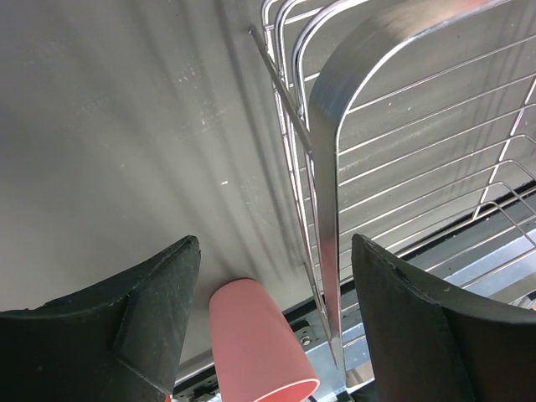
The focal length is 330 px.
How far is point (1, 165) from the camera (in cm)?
16.1
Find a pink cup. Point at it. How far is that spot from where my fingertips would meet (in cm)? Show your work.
Where the fingertips would meet: pixel (274, 243), depth: about 14.9 cm
Pink cup: pixel (263, 364), depth: about 24.3 cm
Forward = object depth - fingertip depth = 24.3 - 14.9 = 9.4 cm
Right of the fingertips: about -0.8 cm
Down from the fingertips: about 10.3 cm
Total distance = sqrt(forward^2 + right^2 + down^2) = sqrt(9.4^2 + (-0.8)^2 + 10.3^2) = 14.0 cm
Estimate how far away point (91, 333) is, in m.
0.064
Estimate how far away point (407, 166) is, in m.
0.290
